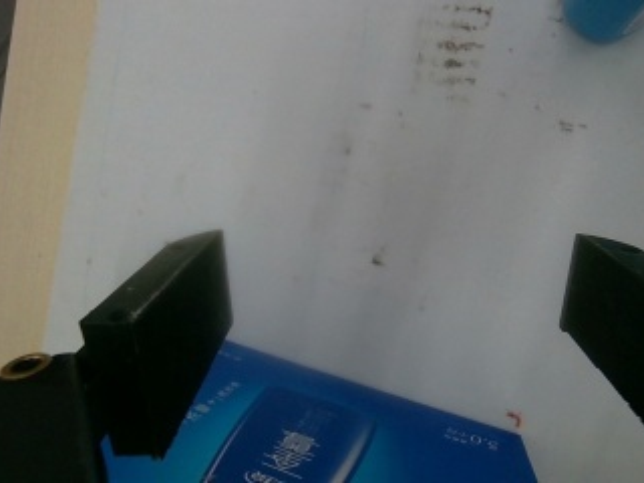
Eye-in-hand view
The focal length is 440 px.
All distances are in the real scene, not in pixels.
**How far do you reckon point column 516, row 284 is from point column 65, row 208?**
334 millimetres

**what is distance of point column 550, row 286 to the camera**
262 millimetres

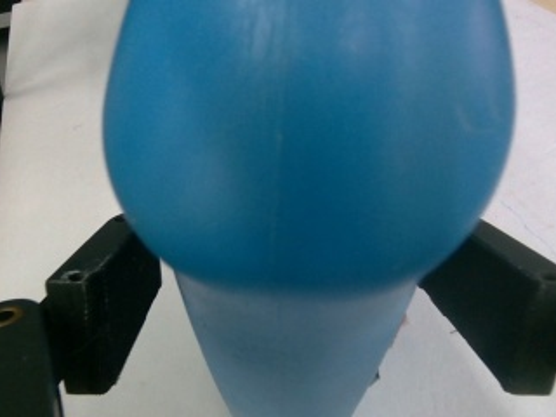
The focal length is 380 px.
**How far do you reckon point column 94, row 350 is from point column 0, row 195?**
239 millimetres

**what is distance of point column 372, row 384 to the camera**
171 millimetres

